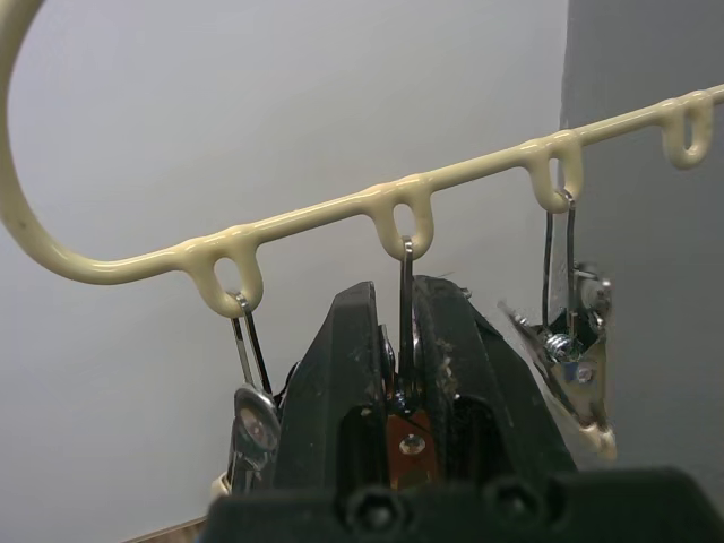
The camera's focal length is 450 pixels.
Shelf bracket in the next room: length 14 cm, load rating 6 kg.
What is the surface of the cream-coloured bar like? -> Smooth and glossy
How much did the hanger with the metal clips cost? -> Can't tell from the photo
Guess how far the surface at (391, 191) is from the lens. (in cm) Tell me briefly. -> Close to 11.8 centimetres.
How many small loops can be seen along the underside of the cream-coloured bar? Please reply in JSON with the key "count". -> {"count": 4}
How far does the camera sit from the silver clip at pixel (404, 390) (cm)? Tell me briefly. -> Depth: 8.7 centimetres.
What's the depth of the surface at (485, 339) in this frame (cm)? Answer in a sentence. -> It's about 7.6 centimetres away.
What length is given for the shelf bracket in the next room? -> 14 cm
